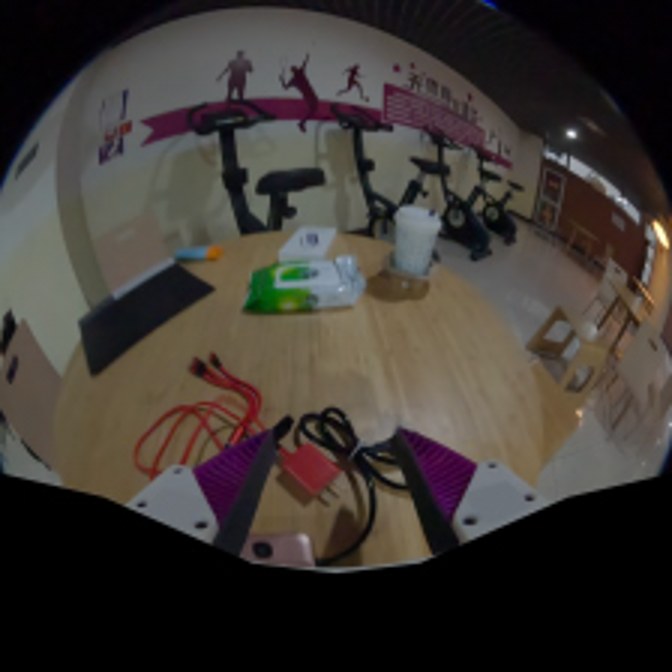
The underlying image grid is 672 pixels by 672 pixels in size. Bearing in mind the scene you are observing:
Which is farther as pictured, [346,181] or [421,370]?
[346,181]

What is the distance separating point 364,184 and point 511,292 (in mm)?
1765

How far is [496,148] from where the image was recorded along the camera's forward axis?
3.39 meters

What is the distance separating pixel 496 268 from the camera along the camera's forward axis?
2.57 m

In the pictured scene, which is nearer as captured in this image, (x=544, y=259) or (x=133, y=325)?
(x=133, y=325)

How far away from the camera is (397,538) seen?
0.630 feet

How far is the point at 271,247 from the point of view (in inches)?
25.70

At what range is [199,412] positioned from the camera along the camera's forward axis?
290 millimetres

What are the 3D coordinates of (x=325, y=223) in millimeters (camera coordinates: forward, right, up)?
(2328, -102, 1054)

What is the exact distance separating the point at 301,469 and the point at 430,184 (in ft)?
12.03

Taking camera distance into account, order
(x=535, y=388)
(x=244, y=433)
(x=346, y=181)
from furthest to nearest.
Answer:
(x=346, y=181), (x=535, y=388), (x=244, y=433)

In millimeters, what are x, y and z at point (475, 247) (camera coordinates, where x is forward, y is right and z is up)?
(2707, 1668, 1050)

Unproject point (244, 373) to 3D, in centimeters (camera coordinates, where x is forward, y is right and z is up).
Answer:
(34.3, -12.6, -5.3)

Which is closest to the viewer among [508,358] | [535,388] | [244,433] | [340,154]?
[244,433]

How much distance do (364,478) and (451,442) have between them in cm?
12.1

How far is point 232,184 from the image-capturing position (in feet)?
4.07

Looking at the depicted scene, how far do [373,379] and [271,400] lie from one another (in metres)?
0.14

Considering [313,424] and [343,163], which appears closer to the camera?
[313,424]

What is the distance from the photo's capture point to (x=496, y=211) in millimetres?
3281

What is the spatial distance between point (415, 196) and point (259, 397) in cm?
188.0

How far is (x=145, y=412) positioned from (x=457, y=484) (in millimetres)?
369

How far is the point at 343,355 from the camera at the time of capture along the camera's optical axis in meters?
0.38

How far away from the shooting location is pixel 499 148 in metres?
3.44
